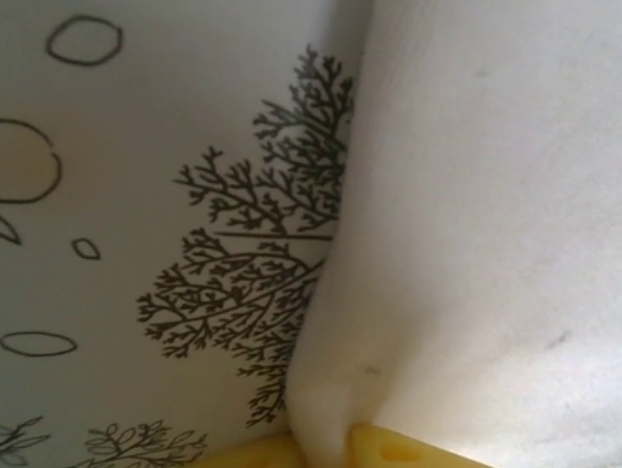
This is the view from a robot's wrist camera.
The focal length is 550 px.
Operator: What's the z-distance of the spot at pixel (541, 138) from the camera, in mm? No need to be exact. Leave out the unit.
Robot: 72
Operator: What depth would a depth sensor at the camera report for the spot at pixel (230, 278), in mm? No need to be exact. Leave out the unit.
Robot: 67
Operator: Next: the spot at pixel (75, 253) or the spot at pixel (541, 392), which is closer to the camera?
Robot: spot at pixel (75, 253)
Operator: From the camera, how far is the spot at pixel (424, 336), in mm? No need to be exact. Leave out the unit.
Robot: 81
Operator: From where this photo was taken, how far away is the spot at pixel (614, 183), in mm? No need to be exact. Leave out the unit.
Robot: 80
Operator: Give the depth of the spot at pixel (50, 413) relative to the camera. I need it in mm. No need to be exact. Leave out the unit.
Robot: 69
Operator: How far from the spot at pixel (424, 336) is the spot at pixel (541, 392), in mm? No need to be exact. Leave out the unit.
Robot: 34
